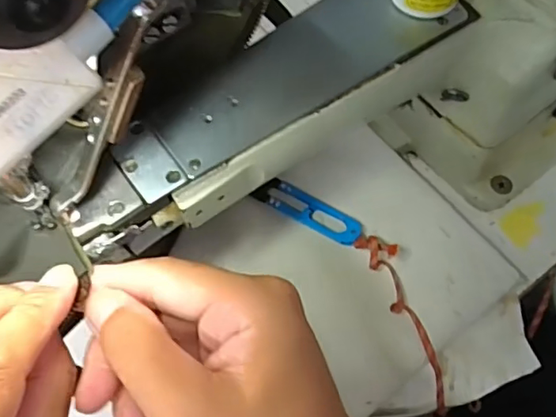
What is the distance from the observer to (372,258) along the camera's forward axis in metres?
0.35

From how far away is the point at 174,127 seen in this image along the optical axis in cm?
25.6

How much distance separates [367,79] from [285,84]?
0.133ft

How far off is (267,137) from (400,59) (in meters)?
0.08

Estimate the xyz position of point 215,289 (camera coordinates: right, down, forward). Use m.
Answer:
(-0.023, 0.030, 0.207)

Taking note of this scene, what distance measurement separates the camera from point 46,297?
203 millimetres

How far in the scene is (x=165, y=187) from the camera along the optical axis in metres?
0.24

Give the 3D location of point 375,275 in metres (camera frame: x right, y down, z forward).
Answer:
(0.062, 0.043, 0.353)

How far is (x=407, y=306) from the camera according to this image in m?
0.34

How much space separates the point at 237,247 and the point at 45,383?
178 millimetres

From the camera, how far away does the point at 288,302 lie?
0.21 m

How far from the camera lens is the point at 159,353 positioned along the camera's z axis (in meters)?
0.20

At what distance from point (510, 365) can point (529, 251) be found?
78 mm

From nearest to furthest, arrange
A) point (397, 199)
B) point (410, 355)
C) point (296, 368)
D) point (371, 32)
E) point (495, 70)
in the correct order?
point (296, 368), point (371, 32), point (495, 70), point (410, 355), point (397, 199)

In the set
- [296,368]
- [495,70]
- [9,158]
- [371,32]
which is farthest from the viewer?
[495,70]

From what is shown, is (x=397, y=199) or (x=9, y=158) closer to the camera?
(x=9, y=158)

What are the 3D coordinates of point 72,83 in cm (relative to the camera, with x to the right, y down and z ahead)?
(-5.0, -3.1, 13.4)

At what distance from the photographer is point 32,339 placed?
191mm

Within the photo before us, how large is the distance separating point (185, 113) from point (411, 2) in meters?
0.13

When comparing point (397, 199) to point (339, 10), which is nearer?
point (339, 10)

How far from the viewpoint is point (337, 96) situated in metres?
0.26

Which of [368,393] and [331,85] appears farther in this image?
[368,393]

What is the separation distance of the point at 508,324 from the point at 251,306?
23.8cm
